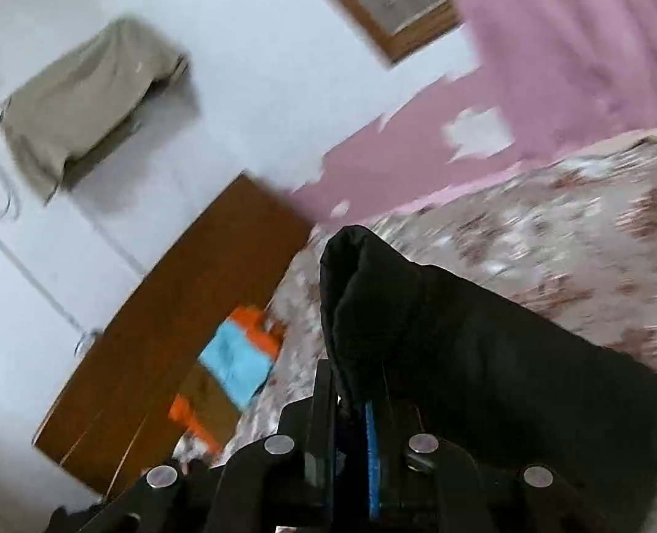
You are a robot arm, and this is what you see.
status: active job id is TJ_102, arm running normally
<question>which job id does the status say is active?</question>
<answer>the active job id is TJ_102.</answer>
<question>1.1m: is the surface at column 319, row 220 farther than that from the camera? Return a boolean.</question>
<answer>True</answer>
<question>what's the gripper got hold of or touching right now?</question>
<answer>a piece of black fabric</answer>
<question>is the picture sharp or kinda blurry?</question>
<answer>a bit soft and blurry</answer>
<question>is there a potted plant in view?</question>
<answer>no, there isn't one</answer>
